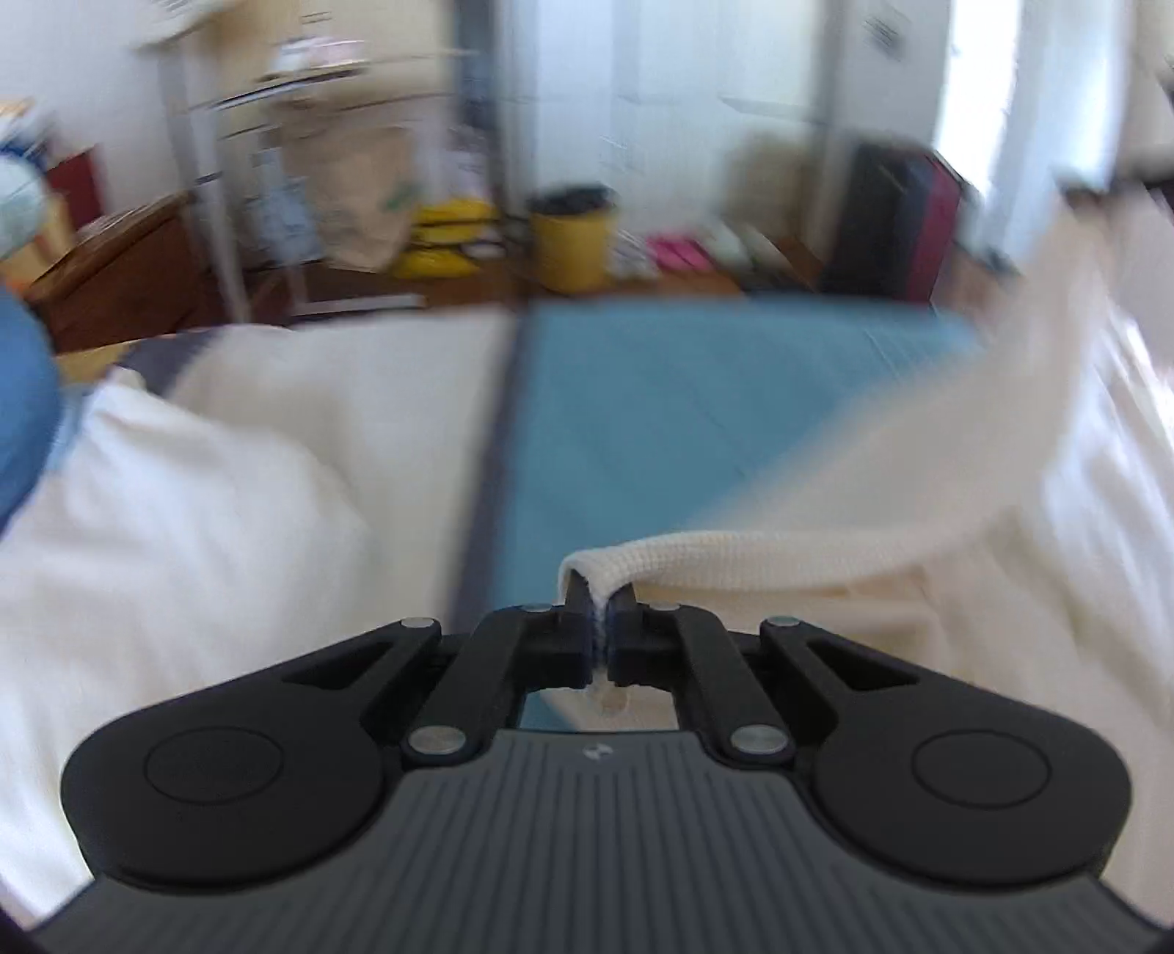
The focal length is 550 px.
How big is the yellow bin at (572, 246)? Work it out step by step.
True size: about 19.1 cm
Opposite edges: (535, 255), (609, 250)
Apparent size = sqrt((609 - 535)^2 + (255 - 250)^2) = 74 px
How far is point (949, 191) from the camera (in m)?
0.897
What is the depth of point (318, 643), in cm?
22.2
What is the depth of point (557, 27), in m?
1.148
